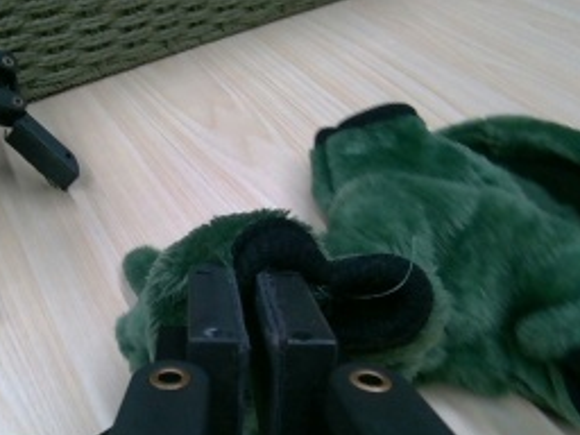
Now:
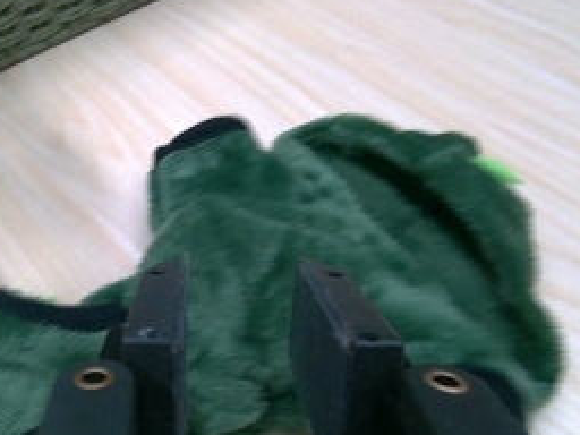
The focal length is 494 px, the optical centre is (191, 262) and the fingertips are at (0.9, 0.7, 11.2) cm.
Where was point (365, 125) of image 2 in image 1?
[524, 124]
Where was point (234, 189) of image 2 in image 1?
[410, 166]
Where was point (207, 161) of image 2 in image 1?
[381, 141]
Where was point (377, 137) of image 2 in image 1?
[536, 135]
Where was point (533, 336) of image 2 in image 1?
out of view
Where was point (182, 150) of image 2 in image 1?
[353, 130]
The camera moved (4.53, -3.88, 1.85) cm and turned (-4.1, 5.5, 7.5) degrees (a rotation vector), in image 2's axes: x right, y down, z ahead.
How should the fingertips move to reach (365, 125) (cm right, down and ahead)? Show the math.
Match in image 1: (524, 124)
Lens distortion: small
Without the rotation = (524, 124) rotated by (4.1, -5.5, -7.5) degrees = (444, 56)
Disparity in x = 444 - 365 = 79 px
Pixels from centre = 444 - 191 = 253 px
Depth = (focal length · move right - pixels from centre · move ahead) / disparity = (494 · 4.53 - 253 · 1.85) / 79 = (2237.82 - 468.05) / 79 = 1769.77 / 79 = 22.4 cm
Right of the camera = (x - centre x) · depth / focal length = (365 - 191) · 22.4 / 494 = 7.9 cm
Down from the camera = (y - centre y) · depth / focal length = (125 - 262) · 22.4 / 494 = -6.2 cm
From the fingertips = (right, down, depth) - fingertips = (7.9, -6.2, 22.4) - (0.9, 0.7, 11.2) = (7.0, -6.9, 11.2) cm
If I closed now, would that point be between the fingertips? no
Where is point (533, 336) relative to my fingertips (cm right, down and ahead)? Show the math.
Match in image 1: out of view, so can't triangulate
Depth ≈ 18.3 cm
Right of the camera = (x - centre x) · depth / focal length = (533 - 191) · 18.3 / 494 = 12.7 cm
Down from the camera = (y - centre y) · depth / focal length = (336 - 262) · 18.3 / 494 = 2.7 cm
From the fingertips = (right, down, depth) - fingertips = (12.7, 2.7, 18.3) - (0.9, 0.7, 11.2) = (11.8, 2.0, 7.1) cm
If I closed now, would that point be between the fingertips? no
